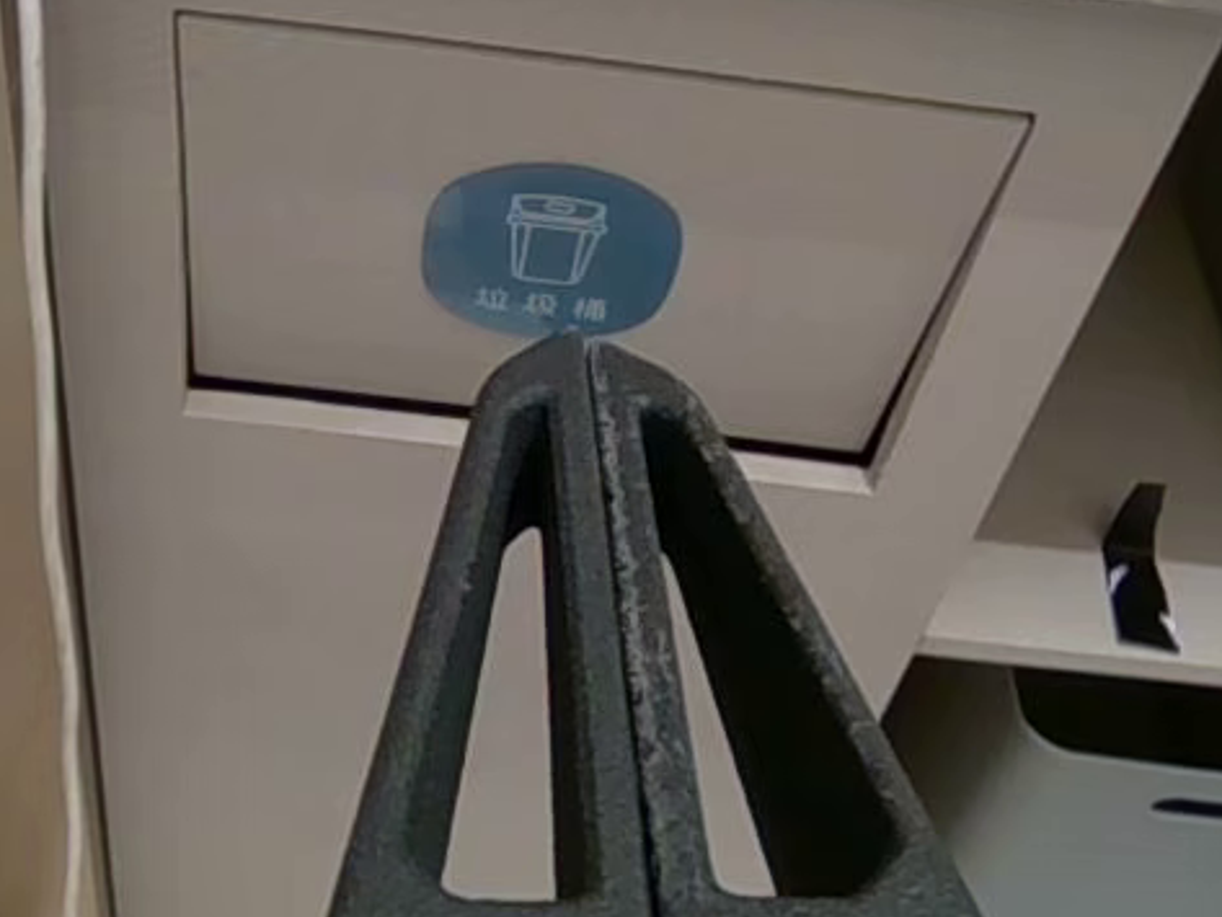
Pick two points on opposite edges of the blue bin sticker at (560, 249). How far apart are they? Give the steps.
Actual size: about 10.4 cm
Endpoints: (422, 249), (680, 249)
Size in pixels = 680 - 422 = 258 px
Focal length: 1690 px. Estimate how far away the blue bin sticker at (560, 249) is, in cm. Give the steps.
Depth = focal length * actual size / size in pixels = 1690 * 10.4 / 258 = 68.1 cm
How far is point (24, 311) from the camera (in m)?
0.645
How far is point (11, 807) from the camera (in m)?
0.933
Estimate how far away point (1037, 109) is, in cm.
60.4
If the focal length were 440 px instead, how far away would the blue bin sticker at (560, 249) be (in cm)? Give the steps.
Depth = focal length * actual size / size in pixels = 440 * 10.4 / 258 = 17.7 cm
